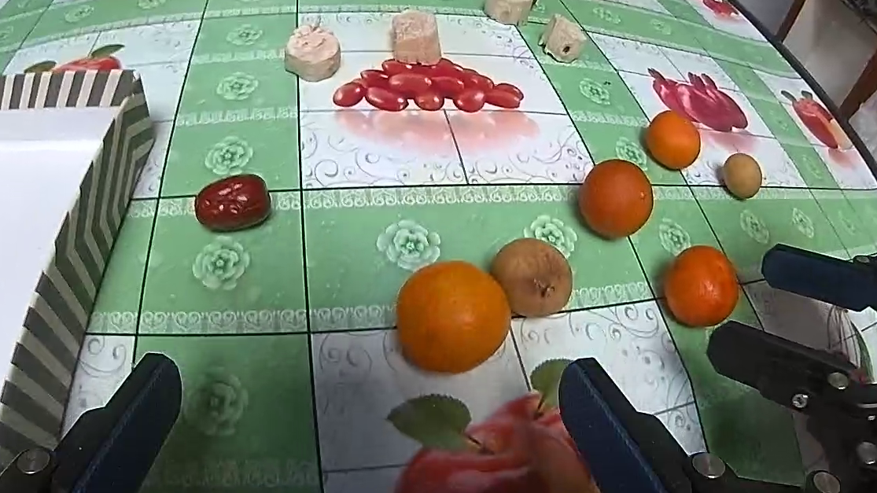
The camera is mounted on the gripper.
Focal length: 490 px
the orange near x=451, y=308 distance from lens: 13.1 cm
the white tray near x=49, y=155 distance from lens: 18.7 cm
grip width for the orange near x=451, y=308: 3.4 cm
